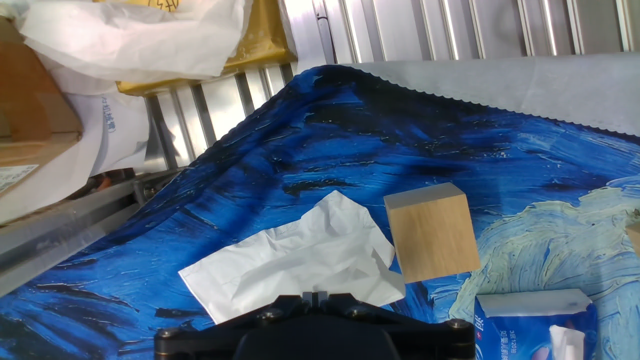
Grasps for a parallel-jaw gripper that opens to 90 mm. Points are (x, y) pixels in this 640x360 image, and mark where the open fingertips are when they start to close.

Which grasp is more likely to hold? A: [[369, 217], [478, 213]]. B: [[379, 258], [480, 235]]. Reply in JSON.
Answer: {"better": "A", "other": "blocked"}

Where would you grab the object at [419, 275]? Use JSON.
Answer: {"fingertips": [[374, 201], [478, 228]]}

